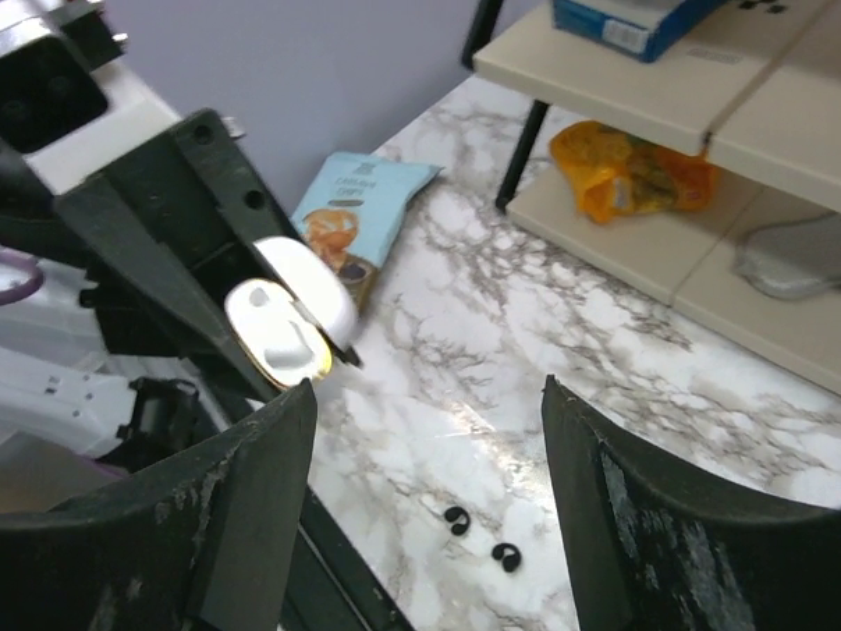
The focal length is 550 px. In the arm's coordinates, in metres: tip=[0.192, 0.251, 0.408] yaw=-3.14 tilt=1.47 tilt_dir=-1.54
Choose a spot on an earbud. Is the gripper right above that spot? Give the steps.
Earbud: pixel (506, 553)
Where the gripper would land: (546, 602)
Error right in the picture ≈ -0.033 m
Error up in the picture ≈ 0.041 m
Picture right, in the arm's axes = (cos(yaw), sin(yaw)) = (cos(-3.14), sin(-3.14)) = (-1.000, -0.002)
Picture up, in the arm's axes = (-sin(yaw), cos(yaw)) = (0.002, -1.000)
Move = error right · picture right + error up · picture up = -0.033 · (-1.000, -0.002) + 0.041 · (0.002, -1.000) = (0.033, -0.041) m
Goal = tip + move = (0.192, 0.251) + (0.033, -0.041) = (0.225, 0.210) m
Length of the move = √(0.033² + (-0.041)²) = 0.053 m
Lined up (within 0.02 m)? 0.053 ≥ 0.02, so no
